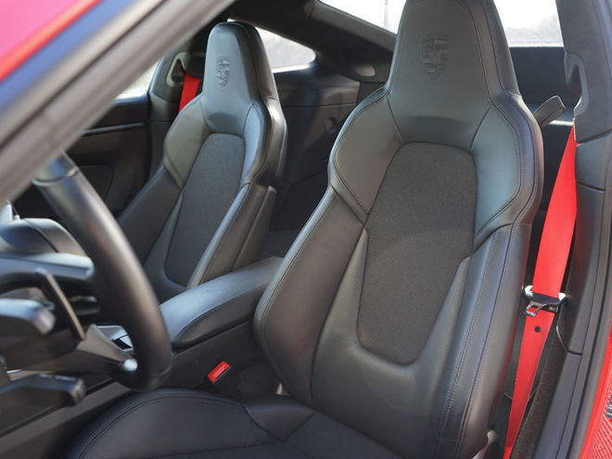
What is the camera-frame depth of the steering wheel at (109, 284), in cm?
62.1
